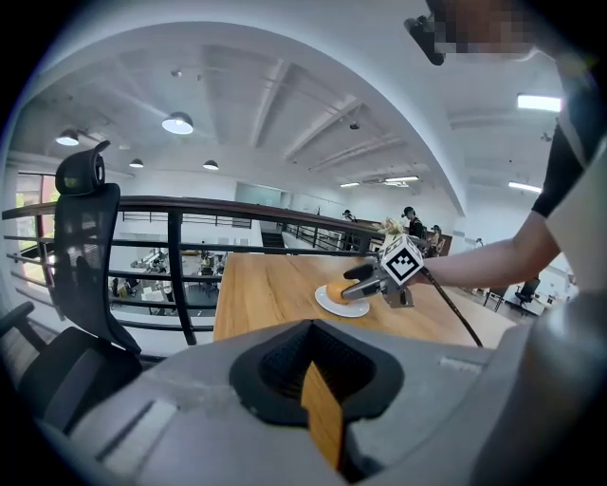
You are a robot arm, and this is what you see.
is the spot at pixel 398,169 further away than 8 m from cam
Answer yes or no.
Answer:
No
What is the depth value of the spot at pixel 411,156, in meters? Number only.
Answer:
3.11
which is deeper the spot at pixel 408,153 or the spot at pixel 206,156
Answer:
spot at pixel 206,156
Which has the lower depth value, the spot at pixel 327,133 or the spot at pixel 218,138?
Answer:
spot at pixel 327,133
